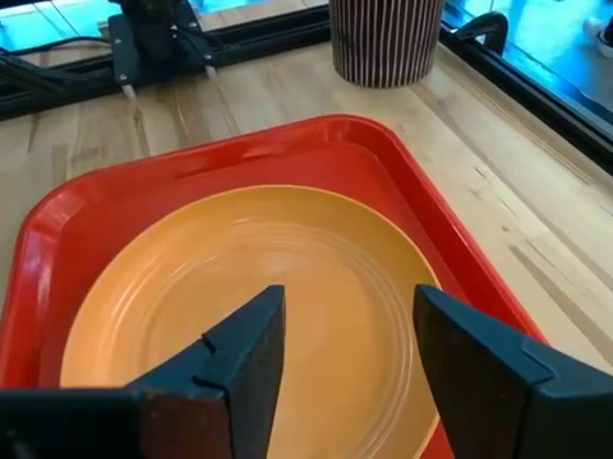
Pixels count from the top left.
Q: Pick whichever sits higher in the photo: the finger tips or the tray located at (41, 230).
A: the tray located at (41, 230)
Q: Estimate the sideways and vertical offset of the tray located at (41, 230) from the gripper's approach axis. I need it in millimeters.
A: left 244 and down 67
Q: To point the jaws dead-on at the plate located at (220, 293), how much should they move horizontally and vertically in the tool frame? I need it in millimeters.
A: left 81 and down 100
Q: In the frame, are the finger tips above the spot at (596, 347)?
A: yes
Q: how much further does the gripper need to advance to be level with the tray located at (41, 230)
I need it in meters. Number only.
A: 0.235
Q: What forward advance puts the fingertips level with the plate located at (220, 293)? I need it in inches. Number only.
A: 7.2
